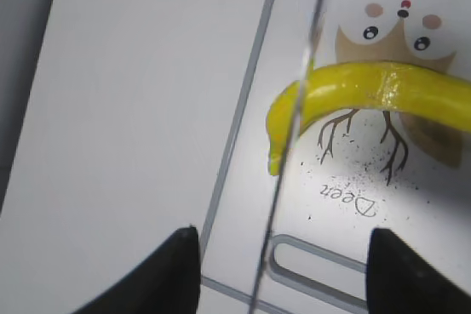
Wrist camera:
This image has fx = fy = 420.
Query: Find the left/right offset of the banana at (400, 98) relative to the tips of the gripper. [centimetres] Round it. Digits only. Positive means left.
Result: -8
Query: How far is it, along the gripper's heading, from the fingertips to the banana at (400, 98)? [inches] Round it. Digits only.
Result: 7
